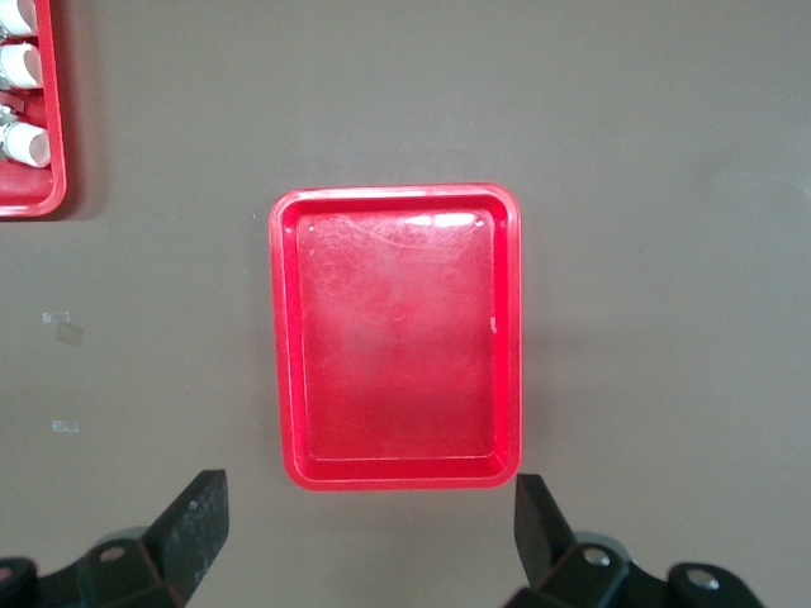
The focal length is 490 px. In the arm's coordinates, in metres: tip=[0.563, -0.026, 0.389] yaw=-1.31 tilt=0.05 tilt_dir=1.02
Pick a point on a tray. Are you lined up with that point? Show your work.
Tray: at (395, 337)
Where the gripper would land: (407, 329)
Offset right in the image ~ -0.012 m
Offset up in the image ~ -0.008 m
Image right, in the arm's axes = (cos(yaw), sin(yaw)) = (cos(-1.31), sin(-1.31)) = (0.258, -0.966)
Image up, in the arm's axes = (-sin(yaw), cos(yaw)) = (0.966, 0.258)
Move = offset right * image right + offset up * image up = -0.012 * (0.258, -0.966) + (-0.008) * (0.966, 0.258) = (-0.011, 0.010) m
Target = tip + move = (0.563, -0.026) + (-0.011, 0.010) = (0.552, -0.016) m
Length of the move = sqrt((-0.011)**2 + 0.010**2) = 0.015 m
Lined up (within 0.02 m)? 0.015 < 0.02, so yes
